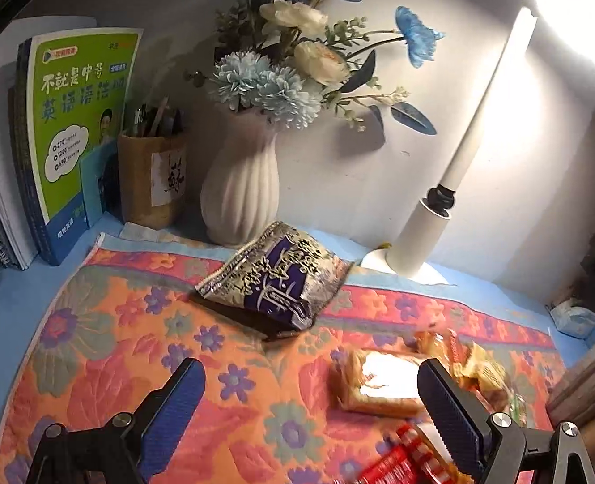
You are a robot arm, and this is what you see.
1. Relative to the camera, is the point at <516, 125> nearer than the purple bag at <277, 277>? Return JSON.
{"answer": false}
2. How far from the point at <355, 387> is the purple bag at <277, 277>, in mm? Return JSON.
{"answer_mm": 106}
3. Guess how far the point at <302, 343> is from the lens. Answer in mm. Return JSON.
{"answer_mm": 232}
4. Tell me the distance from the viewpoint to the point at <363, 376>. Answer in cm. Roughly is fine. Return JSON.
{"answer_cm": 18}
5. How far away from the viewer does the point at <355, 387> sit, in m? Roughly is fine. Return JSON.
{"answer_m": 0.18}
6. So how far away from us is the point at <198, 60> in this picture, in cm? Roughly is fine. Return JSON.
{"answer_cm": 28}
